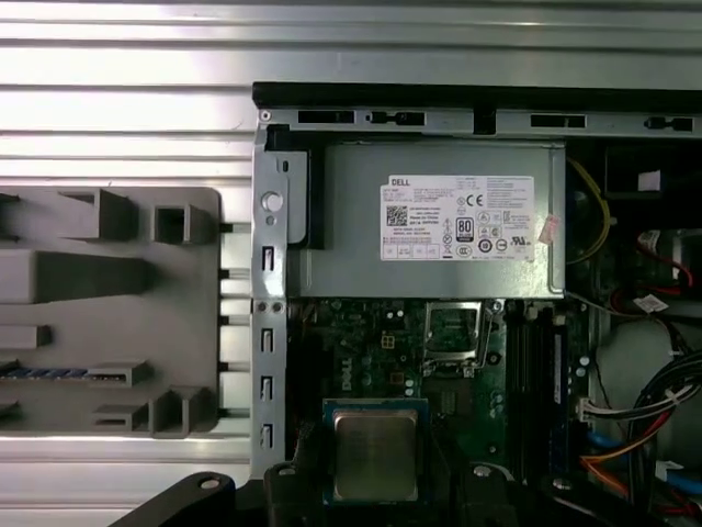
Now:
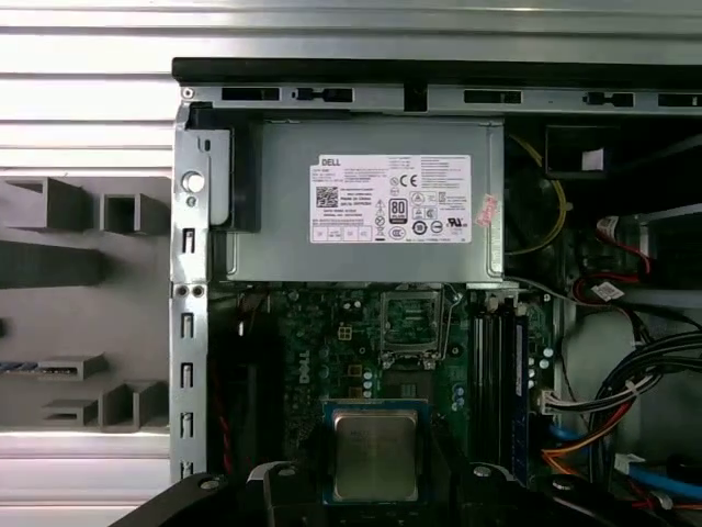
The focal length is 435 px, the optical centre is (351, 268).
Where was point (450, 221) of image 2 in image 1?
[514, 239]
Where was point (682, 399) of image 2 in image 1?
out of view
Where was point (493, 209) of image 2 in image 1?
[554, 228]
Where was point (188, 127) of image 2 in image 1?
[266, 149]
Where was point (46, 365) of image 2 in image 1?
[96, 371]
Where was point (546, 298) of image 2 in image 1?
[583, 307]
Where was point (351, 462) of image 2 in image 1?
moved
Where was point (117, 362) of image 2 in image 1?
[162, 369]
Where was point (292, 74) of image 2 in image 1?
[367, 98]
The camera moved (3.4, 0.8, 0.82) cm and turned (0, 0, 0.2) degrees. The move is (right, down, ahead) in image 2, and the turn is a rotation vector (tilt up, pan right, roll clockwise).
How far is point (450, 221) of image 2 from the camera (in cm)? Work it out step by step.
Same point in image 1: (514, 239)
Lens distortion: small
With the camera's turn undone = (514, 239) rotated by (0, 0, -0.2) degrees = (514, 238)
Disparity in x = 514 - 450 = 64 px
Pixels from centre = 514 - 351 = 163 px
Depth = (focal length * move right - pixels from centre * move ahead) / disparity = (435 * 3.4 - 163 * 0.82) / 64 = (1479 - 133.66) / 64 = 1345.34 / 64 = 21.0 cm
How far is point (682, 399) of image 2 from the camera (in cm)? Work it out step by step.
Same point in image 1: out of view, so can't triangulate
Depth by eye: about 37.1 cm
